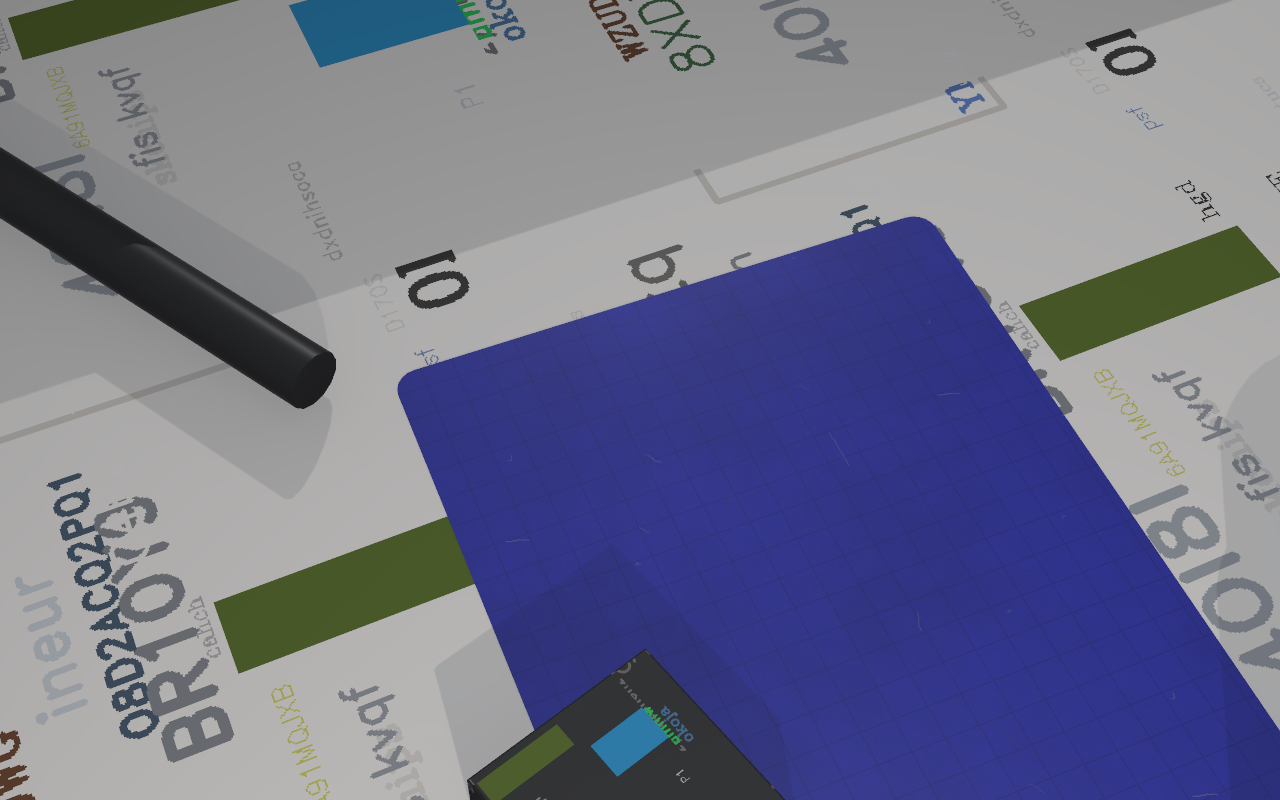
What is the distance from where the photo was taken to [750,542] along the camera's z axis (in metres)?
0.62

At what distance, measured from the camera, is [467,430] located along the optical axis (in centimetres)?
65.2

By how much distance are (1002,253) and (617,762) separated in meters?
0.29

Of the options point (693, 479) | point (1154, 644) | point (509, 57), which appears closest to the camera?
point (1154, 644)

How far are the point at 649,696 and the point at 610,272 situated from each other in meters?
0.21

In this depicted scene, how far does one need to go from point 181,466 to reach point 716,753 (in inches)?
9.30

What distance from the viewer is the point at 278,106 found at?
0.75 m

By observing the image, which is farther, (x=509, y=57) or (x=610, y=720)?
(x=509, y=57)

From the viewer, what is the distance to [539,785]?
53.8cm

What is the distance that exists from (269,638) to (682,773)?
15.9 centimetres

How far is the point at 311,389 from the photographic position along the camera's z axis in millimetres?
650

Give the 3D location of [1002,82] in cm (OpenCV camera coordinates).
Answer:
(16.4, -14.4, 76.9)

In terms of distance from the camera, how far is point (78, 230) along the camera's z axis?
0.68 meters

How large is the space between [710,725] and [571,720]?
0.148 feet

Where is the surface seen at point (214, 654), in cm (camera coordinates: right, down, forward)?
(-14.9, 8.9, 59.4)

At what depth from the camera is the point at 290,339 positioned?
64.5cm

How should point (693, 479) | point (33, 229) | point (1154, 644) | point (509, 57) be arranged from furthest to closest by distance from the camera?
point (509, 57) → point (33, 229) → point (693, 479) → point (1154, 644)

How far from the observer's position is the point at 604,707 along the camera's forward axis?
55.4cm

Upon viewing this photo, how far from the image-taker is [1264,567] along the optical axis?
0.62 meters

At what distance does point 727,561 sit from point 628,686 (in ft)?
0.26

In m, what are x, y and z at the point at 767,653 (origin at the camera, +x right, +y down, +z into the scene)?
(0.045, 0.089, 0.597)
